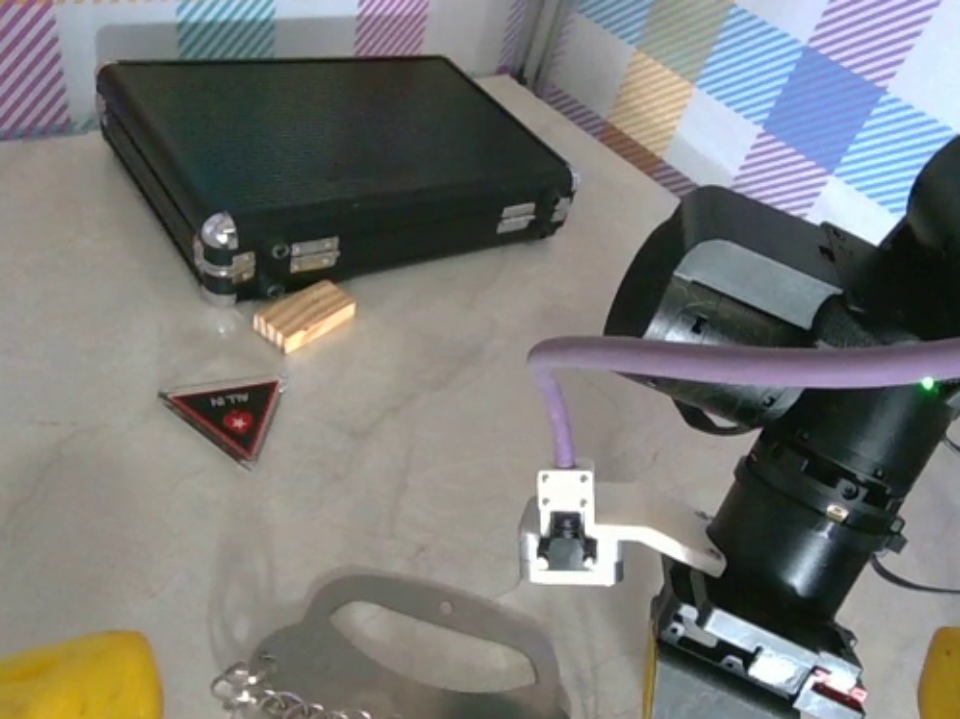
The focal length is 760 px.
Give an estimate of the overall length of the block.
I'd put the block at 6.1 centimetres.

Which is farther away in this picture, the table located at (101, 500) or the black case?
Probably the black case.

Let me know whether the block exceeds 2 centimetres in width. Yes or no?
Yes

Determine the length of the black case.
It's 31.8 centimetres long.

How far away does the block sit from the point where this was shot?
Approximately 47.4 centimetres.

